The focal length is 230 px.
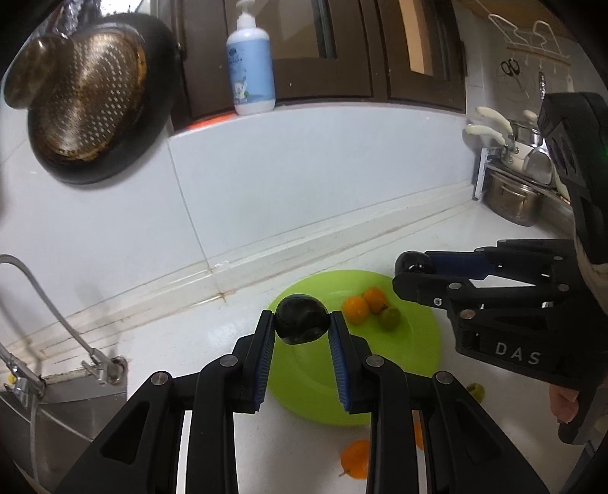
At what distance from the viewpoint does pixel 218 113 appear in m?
0.28

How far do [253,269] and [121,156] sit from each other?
9.88 inches

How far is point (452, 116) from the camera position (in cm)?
37.9

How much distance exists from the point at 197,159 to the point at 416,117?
390mm

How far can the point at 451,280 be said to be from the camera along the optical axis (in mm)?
102

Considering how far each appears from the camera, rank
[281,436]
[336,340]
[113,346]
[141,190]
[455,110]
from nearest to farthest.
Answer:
[336,340] → [281,436] → [141,190] → [113,346] → [455,110]

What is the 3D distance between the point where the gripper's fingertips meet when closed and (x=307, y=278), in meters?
0.20

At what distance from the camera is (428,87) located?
386 millimetres

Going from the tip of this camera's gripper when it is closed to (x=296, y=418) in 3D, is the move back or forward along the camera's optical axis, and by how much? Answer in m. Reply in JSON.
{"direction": "forward", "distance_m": 0.063}

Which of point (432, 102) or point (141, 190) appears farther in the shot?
point (432, 102)

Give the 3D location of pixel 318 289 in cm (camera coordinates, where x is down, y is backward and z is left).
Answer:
(4.4, -32.0, -2.4)

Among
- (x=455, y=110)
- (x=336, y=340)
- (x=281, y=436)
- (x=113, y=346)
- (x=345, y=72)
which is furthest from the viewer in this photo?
(x=455, y=110)

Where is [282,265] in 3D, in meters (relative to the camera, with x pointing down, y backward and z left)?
(0.012, -0.374, 0.031)

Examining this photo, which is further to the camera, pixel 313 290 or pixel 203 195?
pixel 313 290

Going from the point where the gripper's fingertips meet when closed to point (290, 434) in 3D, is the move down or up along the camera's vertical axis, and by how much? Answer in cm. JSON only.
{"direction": "down", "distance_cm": 13.7}

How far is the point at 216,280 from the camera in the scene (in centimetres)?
33.8

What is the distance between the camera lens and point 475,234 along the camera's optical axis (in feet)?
1.33

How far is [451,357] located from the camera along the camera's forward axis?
21.7 cm

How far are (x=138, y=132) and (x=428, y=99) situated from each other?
58.8cm

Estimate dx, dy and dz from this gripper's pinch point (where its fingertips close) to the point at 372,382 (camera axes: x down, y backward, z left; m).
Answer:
(0.008, 0.061, -0.025)

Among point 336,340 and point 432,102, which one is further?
point 432,102

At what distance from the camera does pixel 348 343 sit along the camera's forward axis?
91mm

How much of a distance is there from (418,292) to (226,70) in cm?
36.3

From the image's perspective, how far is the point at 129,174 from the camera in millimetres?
218

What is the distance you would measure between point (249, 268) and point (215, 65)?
12.59 inches

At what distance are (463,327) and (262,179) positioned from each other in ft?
0.96

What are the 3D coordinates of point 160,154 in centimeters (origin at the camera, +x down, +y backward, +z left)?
(-12.6, -22.5, 17.1)
